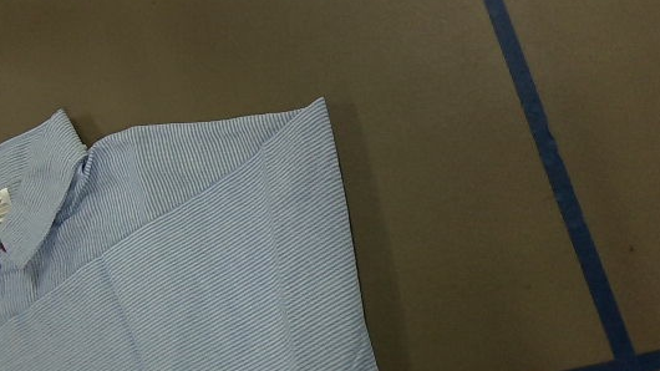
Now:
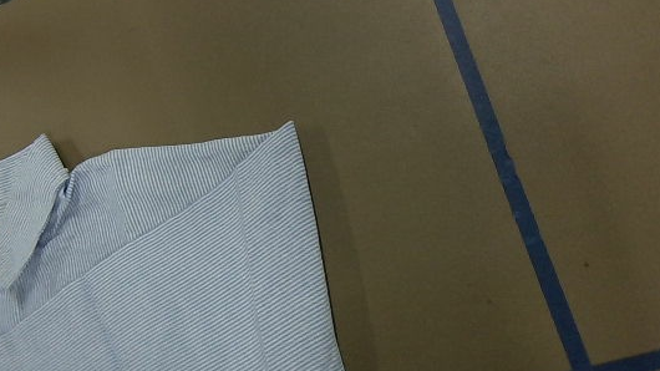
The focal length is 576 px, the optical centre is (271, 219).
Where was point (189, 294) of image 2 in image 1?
[212, 276]
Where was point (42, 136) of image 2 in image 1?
[60, 111]
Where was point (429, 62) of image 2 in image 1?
[467, 38]
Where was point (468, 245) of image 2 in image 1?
[507, 229]
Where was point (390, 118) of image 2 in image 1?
[426, 96]
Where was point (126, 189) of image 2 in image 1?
[147, 167]
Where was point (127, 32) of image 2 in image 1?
[149, 5]
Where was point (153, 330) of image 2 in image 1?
[174, 312]
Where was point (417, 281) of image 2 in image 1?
[452, 266]
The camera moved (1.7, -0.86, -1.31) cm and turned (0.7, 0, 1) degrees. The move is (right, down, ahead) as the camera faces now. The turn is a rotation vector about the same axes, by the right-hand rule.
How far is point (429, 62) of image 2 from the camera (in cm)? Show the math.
Match in image 1: (467, 38)
Lens distortion: small
Without the rotation = (467, 38) rotated by (-0.7, 0, -1) degrees = (463, 42)
Disparity in x = 463 - 429 = 34 px
Pixels from centre = 463 - 271 = 192 px
Depth = (focal length × move right - pixels from centre × move ahead) / disparity = (576 × 1.7 - 192 × (-1.31)) / 34 = (979.2 - (-251.52)) / 34 = 1230.72 / 34 = 36.2 cm
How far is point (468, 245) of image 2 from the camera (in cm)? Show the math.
Match in image 1: (507, 229)
Lens distortion: small
Without the rotation = (507, 229) rotated by (-0.7, 0, -1) degrees = (507, 232)
Disparity in x = 507 - 468 = 39 px
Pixels from centre = 507 - 271 = 236 px
Depth = (focal length × move right - pixels from centre × move ahead) / disparity = (576 × 1.7 - 236 × (-1.31)) / 39 = (979.2 - (-309.16)) / 39 = 1288.36 / 39 = 33.0 cm
